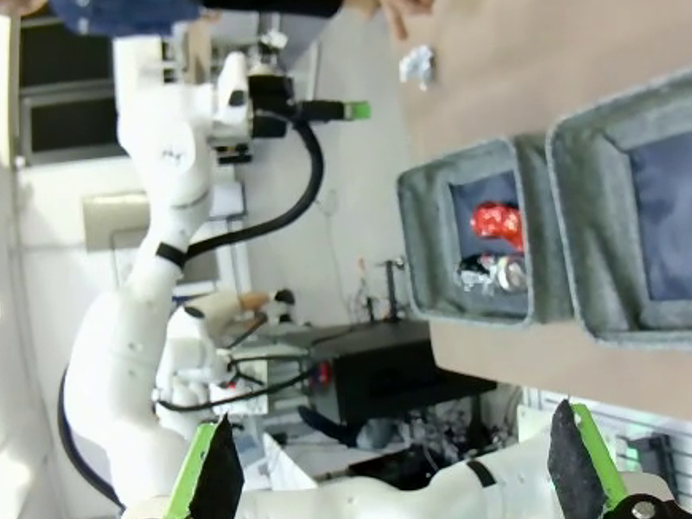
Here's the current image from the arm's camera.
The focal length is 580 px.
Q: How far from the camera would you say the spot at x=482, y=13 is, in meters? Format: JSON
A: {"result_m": 0.740}
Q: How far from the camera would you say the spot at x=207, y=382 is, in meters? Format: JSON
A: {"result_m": 1.636}
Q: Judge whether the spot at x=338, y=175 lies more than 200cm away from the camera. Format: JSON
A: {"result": true}
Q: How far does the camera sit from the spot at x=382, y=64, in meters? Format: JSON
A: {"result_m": 2.960}
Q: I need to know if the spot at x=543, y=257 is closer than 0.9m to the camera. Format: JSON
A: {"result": true}
